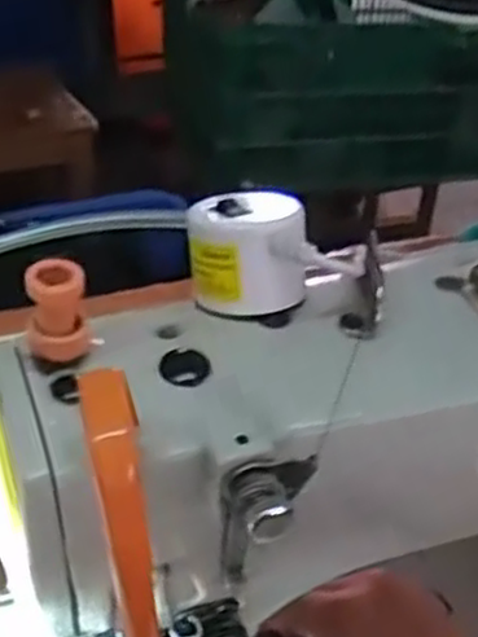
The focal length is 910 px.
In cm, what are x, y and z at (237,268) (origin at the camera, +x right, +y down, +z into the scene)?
(0.0, -1.6, 30.5)

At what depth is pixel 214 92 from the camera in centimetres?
160.5

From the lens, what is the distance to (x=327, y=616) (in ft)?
1.316

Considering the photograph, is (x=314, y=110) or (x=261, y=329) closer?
(x=261, y=329)

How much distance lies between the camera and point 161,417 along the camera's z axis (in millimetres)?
276

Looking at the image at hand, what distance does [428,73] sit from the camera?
1547 mm

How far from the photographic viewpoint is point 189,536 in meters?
0.285

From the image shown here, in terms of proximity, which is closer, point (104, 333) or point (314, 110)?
point (104, 333)

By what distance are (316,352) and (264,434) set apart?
39mm

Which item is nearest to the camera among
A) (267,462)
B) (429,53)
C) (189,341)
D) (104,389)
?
(104,389)

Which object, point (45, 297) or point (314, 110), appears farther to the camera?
point (314, 110)

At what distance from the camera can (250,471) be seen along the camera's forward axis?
269 millimetres

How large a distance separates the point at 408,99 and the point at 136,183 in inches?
34.47

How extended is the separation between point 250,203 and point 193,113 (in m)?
1.450

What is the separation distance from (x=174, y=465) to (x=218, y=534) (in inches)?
1.21

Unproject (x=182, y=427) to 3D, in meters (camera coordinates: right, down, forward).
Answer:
(-0.017, 0.033, 0.274)

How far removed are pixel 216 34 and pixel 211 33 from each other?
0.042 feet

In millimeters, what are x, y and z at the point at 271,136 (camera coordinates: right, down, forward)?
(57, -312, 1579)

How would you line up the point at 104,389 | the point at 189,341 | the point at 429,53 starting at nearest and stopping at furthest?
the point at 104,389
the point at 189,341
the point at 429,53

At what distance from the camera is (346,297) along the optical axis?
32.2 centimetres

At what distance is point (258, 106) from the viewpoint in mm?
1553

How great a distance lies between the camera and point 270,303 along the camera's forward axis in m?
0.309
